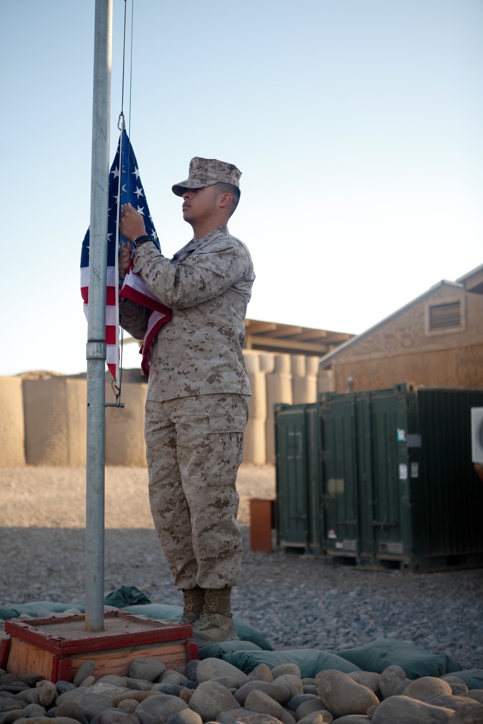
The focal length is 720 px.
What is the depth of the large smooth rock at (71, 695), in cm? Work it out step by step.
Edges: (55, 705), (87, 688)
True size ≈ 11.2 cm
Size in pixels = sqrt((87 - 55)^2 + (705 - 688)^2) = 36 px
Distance from the camera = focal length * true size / size in pixels = 720 * 11.2 / 36 = 224.0 cm
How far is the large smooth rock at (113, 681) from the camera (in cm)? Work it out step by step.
Edges: (97, 680), (127, 684)
True size ≈ 9.7 cm
Size in pixels = sqrt((127 - 97)^2 + (684 - 680)^2) = 30 px
Distance from the camera = focal length * true size / size in pixels = 720 * 9.7 / 30 = 232.8 cm
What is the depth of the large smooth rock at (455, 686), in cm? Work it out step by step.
Edges: (447, 674), (462, 695)
True size ≈ 8.2 cm
Size in pixels = sqrt((462 - 447)^2 + (695 - 674)^2) = 26 px
Distance from the camera = focal length * true size / size in pixels = 720 * 8.2 / 26 = 227.1 cm
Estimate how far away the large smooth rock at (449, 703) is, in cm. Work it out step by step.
Edges: (429, 700), (478, 705)
True size ≈ 14.5 cm
Size in pixels = sqrt((478 - 429)^2 + (705 - 700)^2) = 49 px
Distance from the camera = focal length * true size / size in pixels = 720 * 14.5 / 49 = 213.1 cm
